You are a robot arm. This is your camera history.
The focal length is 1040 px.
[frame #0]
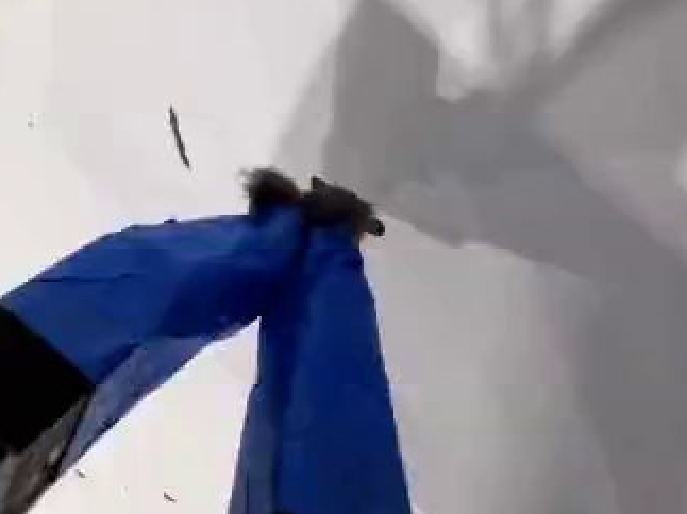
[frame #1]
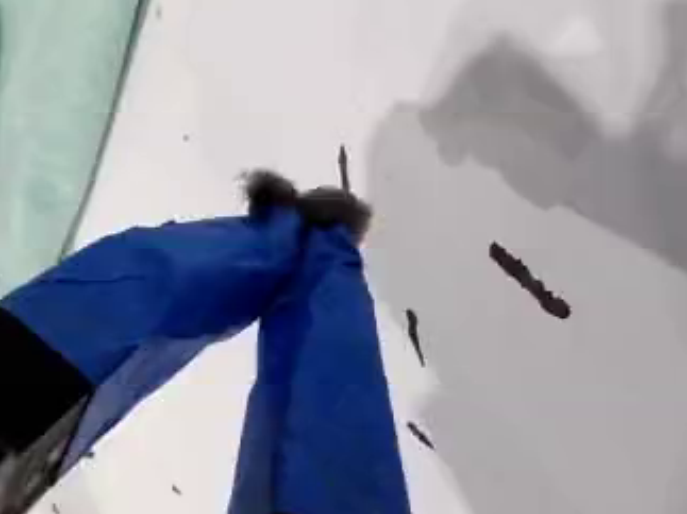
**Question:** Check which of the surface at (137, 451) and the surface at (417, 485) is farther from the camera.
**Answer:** the surface at (137, 451)

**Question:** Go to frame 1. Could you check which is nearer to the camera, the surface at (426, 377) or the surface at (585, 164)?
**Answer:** That's the surface at (585, 164).

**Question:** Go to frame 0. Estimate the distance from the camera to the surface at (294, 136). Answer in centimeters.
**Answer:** Roughly 18.1 cm.

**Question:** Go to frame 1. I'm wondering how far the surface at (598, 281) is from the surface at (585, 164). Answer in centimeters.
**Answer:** ~1.7 cm

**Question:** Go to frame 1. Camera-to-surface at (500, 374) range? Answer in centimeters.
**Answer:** It's roughly 17.3 cm from the lens.

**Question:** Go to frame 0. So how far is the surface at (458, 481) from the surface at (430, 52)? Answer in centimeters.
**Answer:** I'd say 7.0 cm.

